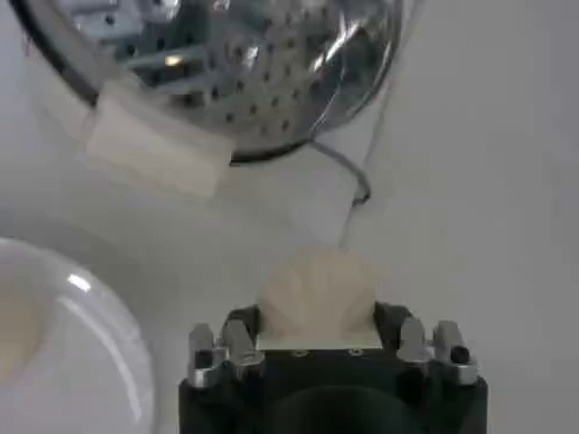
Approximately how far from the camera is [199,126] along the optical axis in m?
0.244

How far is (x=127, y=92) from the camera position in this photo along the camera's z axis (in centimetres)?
22.4

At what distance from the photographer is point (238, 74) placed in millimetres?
328

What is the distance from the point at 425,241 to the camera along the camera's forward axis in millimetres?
598

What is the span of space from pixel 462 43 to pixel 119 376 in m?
0.693

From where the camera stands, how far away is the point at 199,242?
1.435ft

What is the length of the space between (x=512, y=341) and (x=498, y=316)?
0.047 meters

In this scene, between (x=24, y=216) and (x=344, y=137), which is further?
(x=344, y=137)

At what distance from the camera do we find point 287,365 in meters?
0.130

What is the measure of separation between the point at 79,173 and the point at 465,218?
1.832 feet

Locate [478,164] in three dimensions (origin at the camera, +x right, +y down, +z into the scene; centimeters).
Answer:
(32.0, -8.9, 64.2)

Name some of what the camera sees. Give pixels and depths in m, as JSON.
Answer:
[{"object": "steamer", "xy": [238, 59], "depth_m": 0.329}]

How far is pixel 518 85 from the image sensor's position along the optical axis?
0.662 metres

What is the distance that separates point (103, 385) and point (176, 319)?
0.293 feet

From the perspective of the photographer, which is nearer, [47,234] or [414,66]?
[47,234]

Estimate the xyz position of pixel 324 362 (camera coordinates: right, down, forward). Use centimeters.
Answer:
(1.2, 5.0, 13.1)

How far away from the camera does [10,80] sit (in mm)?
367

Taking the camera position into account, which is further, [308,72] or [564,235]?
[564,235]
